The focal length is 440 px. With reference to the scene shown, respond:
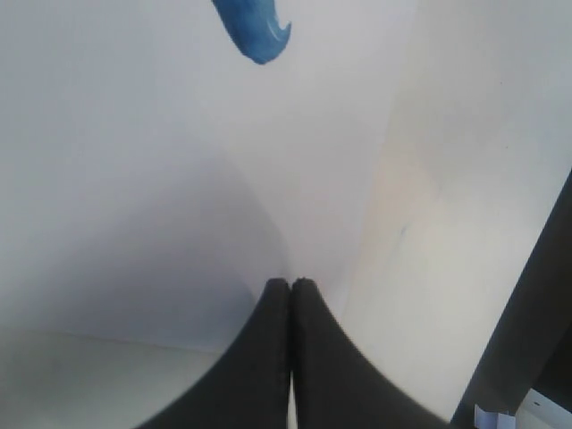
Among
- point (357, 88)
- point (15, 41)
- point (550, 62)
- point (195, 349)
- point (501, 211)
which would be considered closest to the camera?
point (15, 41)

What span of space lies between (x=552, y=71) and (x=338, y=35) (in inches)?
7.27

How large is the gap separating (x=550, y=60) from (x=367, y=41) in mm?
166

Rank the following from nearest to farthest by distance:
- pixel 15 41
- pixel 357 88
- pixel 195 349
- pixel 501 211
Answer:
pixel 15 41 < pixel 195 349 < pixel 357 88 < pixel 501 211

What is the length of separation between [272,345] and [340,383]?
0.017 meters

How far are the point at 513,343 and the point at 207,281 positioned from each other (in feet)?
1.218

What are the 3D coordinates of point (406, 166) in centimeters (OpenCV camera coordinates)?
(4.6, -1.1, 16.6)

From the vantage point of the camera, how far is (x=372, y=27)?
6.00 inches

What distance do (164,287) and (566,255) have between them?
39.9 centimetres

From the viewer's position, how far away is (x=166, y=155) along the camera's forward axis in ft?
0.340

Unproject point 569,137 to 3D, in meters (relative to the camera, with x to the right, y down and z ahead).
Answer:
(0.180, -0.036, 0.280)

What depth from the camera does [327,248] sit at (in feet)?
0.455

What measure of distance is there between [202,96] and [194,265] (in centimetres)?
4.2

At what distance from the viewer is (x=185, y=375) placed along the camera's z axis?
0.107 meters

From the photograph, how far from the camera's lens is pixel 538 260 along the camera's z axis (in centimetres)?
36.6

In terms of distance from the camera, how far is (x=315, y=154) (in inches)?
5.31

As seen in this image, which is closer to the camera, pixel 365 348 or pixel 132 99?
pixel 132 99

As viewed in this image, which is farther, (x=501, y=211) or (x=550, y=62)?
(x=550, y=62)

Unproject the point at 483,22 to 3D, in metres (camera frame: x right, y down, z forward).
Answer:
(0.091, -0.079, 0.204)

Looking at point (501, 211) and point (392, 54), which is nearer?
point (392, 54)

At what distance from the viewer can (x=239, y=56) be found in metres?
0.117

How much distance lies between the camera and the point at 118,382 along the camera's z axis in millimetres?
97

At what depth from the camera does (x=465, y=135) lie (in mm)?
194
